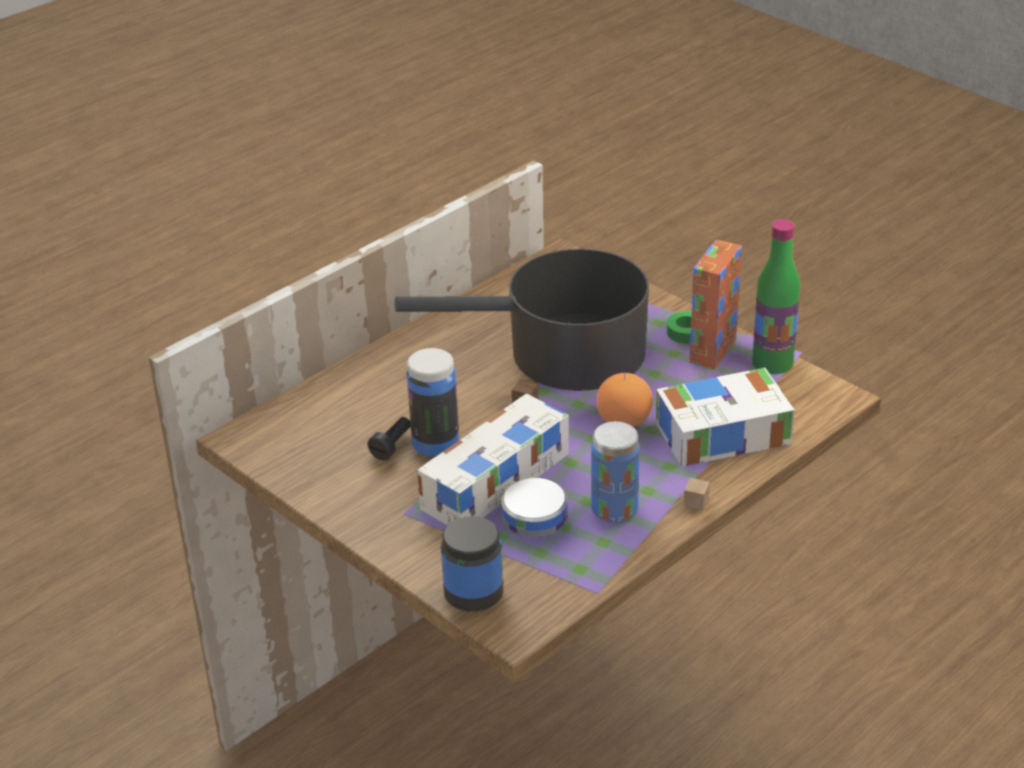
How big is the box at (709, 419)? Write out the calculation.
Actual span: about 17.6 cm
Edge pixels: (660, 429), (789, 404)
Apparent span = sqrt((789 - 660)^2 + (429 - 404)^2) = 131 px
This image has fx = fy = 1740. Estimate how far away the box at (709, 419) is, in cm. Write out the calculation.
Distance = focal length * actual span / apparent span = 1740 * 17.6 / 131 = 233.8 cm
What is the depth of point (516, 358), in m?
2.522
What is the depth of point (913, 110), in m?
4.538
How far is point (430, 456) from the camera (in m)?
2.359
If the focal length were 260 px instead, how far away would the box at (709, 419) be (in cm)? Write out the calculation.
Distance = focal length * actual span / apparent span = 260 * 17.6 / 131 = 34.9 cm
